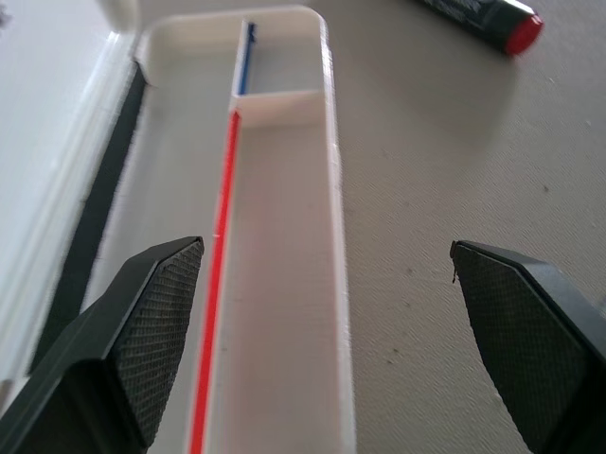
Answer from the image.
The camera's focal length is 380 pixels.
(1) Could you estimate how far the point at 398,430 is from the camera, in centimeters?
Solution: Roughly 9.9 centimeters
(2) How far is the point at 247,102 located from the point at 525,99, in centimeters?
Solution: Roughly 11.8 centimeters
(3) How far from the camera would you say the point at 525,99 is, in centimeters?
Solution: Roughly 15.8 centimeters
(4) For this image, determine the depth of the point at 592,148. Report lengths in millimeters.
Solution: Roughly 144 millimeters
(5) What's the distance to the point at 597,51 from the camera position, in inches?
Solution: Roughly 6.6 inches
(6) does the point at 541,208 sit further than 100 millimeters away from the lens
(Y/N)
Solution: Y
